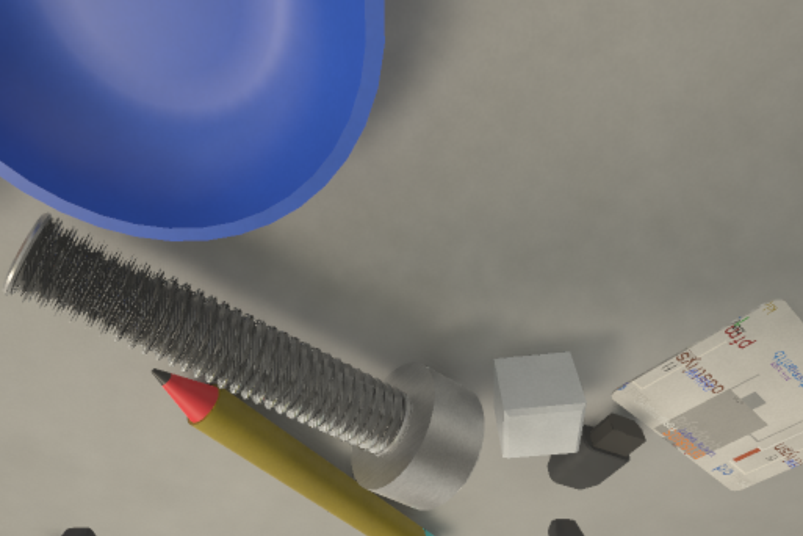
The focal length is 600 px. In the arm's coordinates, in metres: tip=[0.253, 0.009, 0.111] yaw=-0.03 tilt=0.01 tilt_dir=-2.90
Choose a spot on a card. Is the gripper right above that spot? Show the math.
Card: pixel (741, 397)
Spot straight below the gripper: (331, 425)
Error right in the image ≈ 0.128 m
Error up in the image ≈ -0.019 m (measured parallel to the ground, though from here the point appears above the landing spot)
Image right, in the arm's axes = (cos(yaw), sin(yaw)) = (cos(-0.03), sin(-0.03)) = (1.000, -0.030)
Image up, in the arm's axes = (-sin(yaw), cos(yaw)) = (0.030, 1.000)
Move = error right × image right + error up × image up = 0.128 × (1.000, -0.030) + (-0.019) × (0.030, 1.000) = (0.127, -0.023) m
Target = tip + move = (0.253, 0.009) + (0.127, -0.023) = (0.380, -0.014) m
Distance to move = √(0.127² + (-0.023)²) = 0.129 m
Lined up (within 0.02 m)? 0.129 ≥ 0.02, so no
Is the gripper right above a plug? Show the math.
Plug: pixel (597, 453)
Spot straight below the gripper: (331, 425)
Error right in the image ≈ 0.083 m
Error up in the image ≈ -0.035 m
Image right, in the arm's axes = (cos(yaw), sin(yaw)) = (cos(-0.03), sin(-0.03)) = (1.000, -0.030)
Image up, in the arm's axes = (-sin(yaw), cos(yaw)) = (0.030, 1.000)
Move = error right × image right + error up × image up = 0.083 × (1.000, -0.030) + (-0.035) × (0.030, 1.000) = (0.082, -0.037) m
Target = tip + move = (0.253, 0.009) + (0.082, -0.037) = (0.335, -0.028) m
Distance to move = √(0.082² + (-0.037)²) = 0.090 m
Lined up (within 0.02 m)? 0.090 ≥ 0.02, so no
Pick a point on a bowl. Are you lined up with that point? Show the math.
Bowl: pixel (165, 61)
Spot straight below the gripper: (331, 425)
Error right in the image ≈ -0.028 m
Error up in the image ≈ 0.082 m
Image right, in the arm's axes = (cos(yaw), sin(yaw)) = (cos(-0.03), sin(-0.03)) = (1.000, -0.030)
Image up, in the arm's axes = (-sin(yaw), cos(yaw)) = (0.030, 1.000)
Move = error right × image right + error up × image up = -0.028 × (1.000, -0.030) + 0.082 × (0.030, 1.000) = (-0.026, 0.083) m
Target = tip + move = (0.253, 0.009) + (-0.026, 0.083) = (0.227, 0.092) m
Distance to move = √((-0.026)² + 0.083²) = 0.087 m
Lined up (within 0.02 m)? 0.087 ≥ 0.02, so no
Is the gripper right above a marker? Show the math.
Marker: pixel (299, 467)
Spot straight below the gripper: (331, 425)
Error right in the image ≈ -0.013 m
Error up in the image ≈ -0.040 m
Image right, in the arm's axes = (cos(yaw), sin(yaw)) = (cos(-0.03), sin(-0.03)) = (1.000, -0.030)
Image up, in the arm's axes = (-sin(yaw), cos(yaw)) = (0.030, 1.000)
Move = error right × image right + error up × image up = -0.013 × (1.000, -0.030) + (-0.040) × (0.030, 1.000) = (-0.014, -0.040) m
Target = tip + move = (0.253, 0.009) + (-0.014, -0.040) = (0.239, -0.031) m
Distance to move = √((-0.014)² + (-0.040)²) = 0.042 m
Lined up (within 0.02 m)? 0.042 ≥ 0.02, so no
